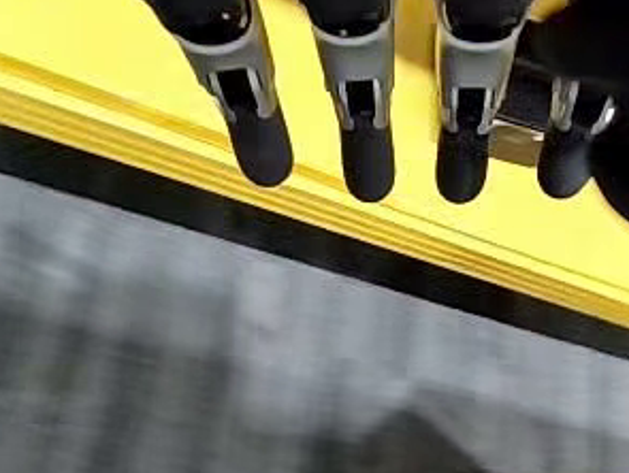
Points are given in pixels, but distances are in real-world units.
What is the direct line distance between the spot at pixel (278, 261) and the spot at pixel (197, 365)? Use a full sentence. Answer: From the spot at pixel (278, 261) to the spot at pixel (197, 365) it is 133 millimetres.
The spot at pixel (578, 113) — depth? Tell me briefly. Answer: The spot at pixel (578, 113) sits 139 millimetres from the camera.
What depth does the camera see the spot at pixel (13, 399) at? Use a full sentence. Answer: The spot at pixel (13, 399) lies at roughly 550 millimetres from the camera.
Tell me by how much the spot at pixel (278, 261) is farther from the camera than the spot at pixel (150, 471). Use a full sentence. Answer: Along the optical axis, the spot at pixel (278, 261) is offset behind the spot at pixel (150, 471) by 117 millimetres.
